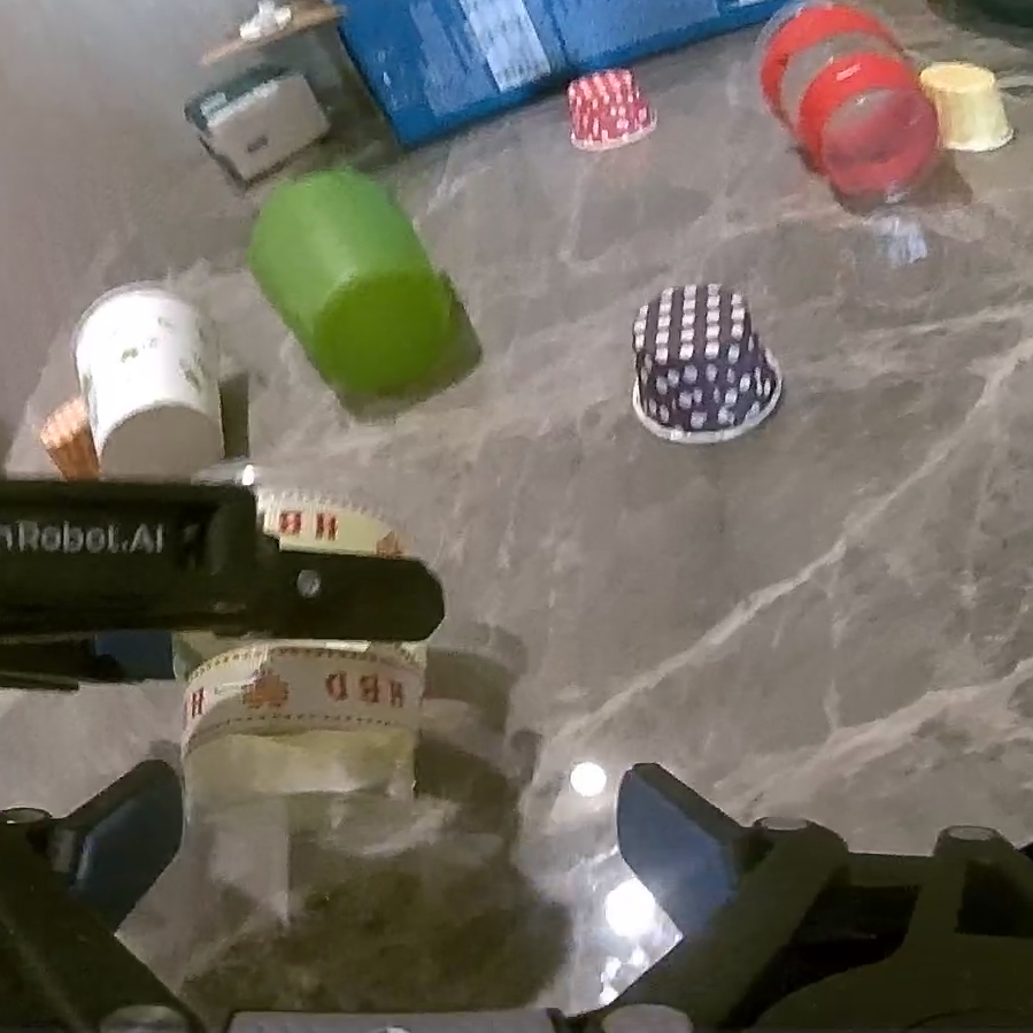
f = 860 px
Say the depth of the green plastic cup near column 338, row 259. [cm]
30.9
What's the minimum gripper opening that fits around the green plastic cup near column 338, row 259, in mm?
61
